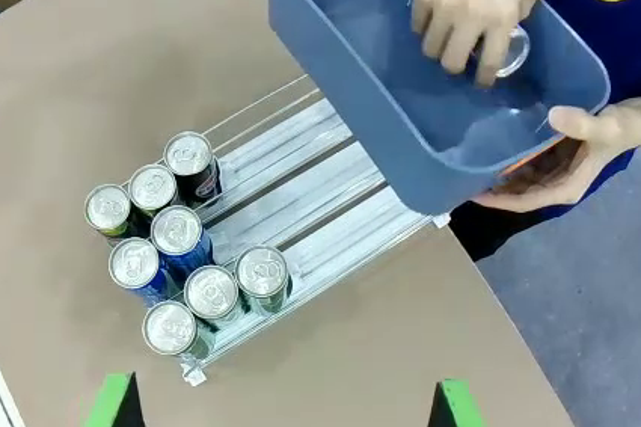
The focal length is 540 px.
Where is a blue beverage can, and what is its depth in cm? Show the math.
Position in the image: (180, 236)
Edges: (160, 253), (203, 227)
Apparent size = √((203 − 160)² + (253 − 227)²) = 50 px
True size ≈ 4.9 cm
Distance from the camera = focal length × true size ÷ apparent size = 540 × 4.9 ÷ 50 = 52.9 cm
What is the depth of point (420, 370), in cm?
62.6
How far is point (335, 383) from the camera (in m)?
0.62
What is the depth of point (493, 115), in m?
0.46
